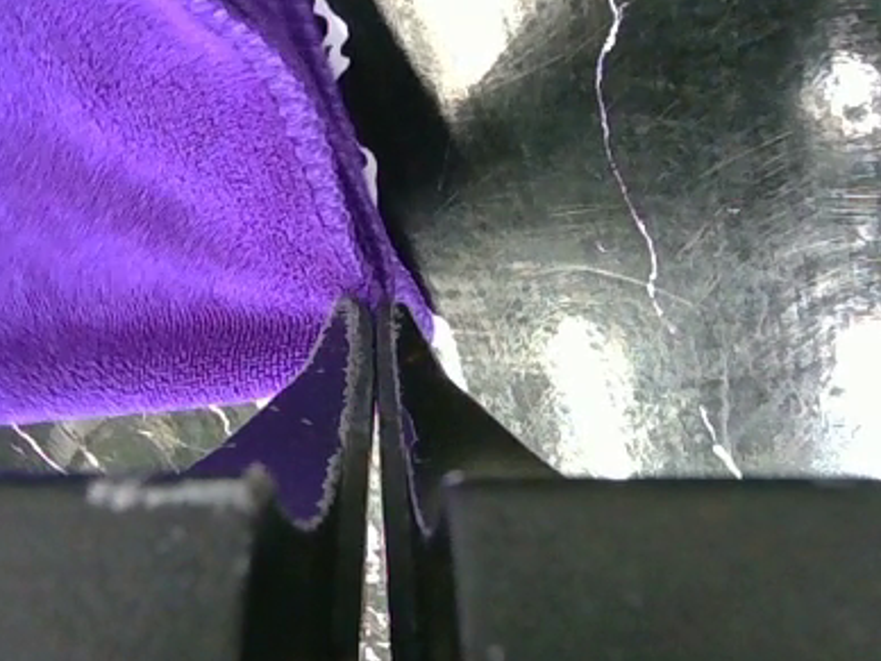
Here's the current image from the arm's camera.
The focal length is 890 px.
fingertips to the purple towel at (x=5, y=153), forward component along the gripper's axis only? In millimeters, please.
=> 42
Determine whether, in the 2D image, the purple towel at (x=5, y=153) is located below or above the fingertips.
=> above
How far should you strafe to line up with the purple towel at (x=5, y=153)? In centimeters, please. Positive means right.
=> -7.4
